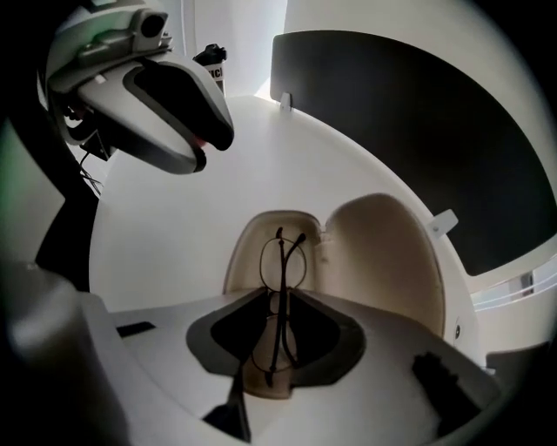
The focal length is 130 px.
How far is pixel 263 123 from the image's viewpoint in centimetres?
29.5

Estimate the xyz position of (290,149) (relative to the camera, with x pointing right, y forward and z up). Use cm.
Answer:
(2.0, 23.7, 14.0)

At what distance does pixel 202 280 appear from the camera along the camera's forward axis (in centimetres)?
11.6

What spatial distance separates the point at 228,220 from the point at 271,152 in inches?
6.19

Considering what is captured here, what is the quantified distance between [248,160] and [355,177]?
0.636 ft

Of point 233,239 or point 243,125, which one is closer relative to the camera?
point 233,239

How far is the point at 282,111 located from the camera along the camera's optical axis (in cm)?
35.5

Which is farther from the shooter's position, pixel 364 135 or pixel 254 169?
pixel 364 135

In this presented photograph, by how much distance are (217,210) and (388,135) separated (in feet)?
1.083

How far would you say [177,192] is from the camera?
16.7 centimetres

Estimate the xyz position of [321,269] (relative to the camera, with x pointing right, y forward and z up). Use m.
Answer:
(0.042, 0.123, -0.048)

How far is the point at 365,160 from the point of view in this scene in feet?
0.815

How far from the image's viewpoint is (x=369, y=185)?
0.687ft

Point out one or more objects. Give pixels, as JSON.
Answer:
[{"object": "glasses case", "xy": [383, 260]}]

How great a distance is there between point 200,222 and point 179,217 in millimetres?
34

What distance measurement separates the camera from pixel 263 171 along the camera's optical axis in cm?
19.9

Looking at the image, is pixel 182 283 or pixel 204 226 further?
pixel 204 226

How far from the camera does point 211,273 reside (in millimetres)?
120
